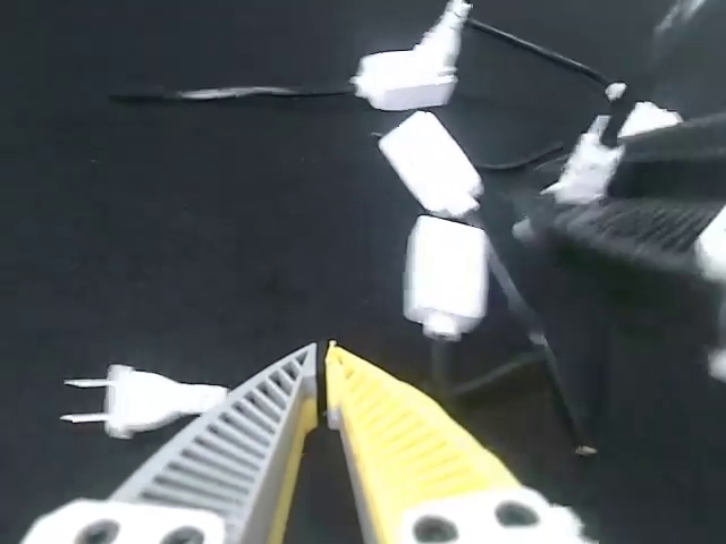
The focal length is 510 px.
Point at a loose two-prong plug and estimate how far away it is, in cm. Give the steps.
Position in the image: (137, 401)
Edge pixels: (136, 433), (149, 372)
Span in the image = √((149 − 136)² + (433 − 372)²) = 62 px
True span ≈ 2.1 cm
Distance = focal length × true span / span in the image = 510 × 2.1 / 62 = 17.3 cm
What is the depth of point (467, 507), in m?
0.07
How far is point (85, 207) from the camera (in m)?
0.23
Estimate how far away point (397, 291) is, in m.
0.24
